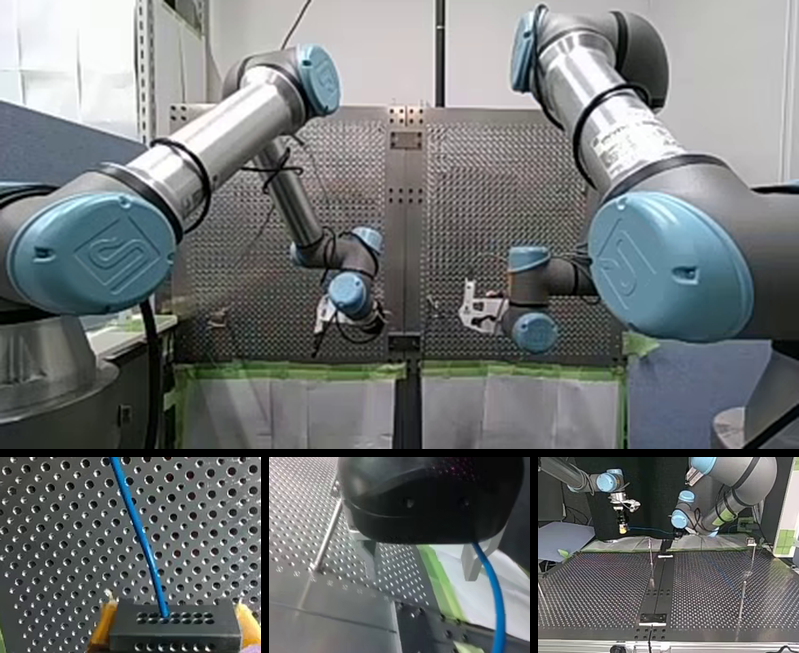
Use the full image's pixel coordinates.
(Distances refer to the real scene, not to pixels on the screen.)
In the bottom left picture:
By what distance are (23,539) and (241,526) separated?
9.07 inches

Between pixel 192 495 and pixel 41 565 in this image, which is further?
pixel 41 565

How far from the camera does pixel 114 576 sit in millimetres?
391

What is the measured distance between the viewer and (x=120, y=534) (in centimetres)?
37.2

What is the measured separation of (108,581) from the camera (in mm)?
394

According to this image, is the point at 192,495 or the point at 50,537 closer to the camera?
the point at 192,495

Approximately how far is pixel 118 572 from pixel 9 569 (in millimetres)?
121

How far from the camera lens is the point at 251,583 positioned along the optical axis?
1.223ft

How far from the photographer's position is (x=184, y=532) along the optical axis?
36.0 cm

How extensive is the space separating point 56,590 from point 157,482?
169 millimetres

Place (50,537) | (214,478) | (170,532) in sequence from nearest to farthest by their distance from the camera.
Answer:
(214,478), (170,532), (50,537)

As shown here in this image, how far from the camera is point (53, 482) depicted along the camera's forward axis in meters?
0.364

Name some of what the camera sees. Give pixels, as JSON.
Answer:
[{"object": "connector", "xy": [175, 626]}]

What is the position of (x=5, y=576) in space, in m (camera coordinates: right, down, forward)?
(-0.139, 0.024, 0.413)

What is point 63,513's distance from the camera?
37.4 centimetres

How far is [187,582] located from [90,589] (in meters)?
0.109

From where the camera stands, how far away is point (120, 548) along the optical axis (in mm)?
377

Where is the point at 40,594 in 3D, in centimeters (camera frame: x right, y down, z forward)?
(-10.2, 4.5, 41.4)
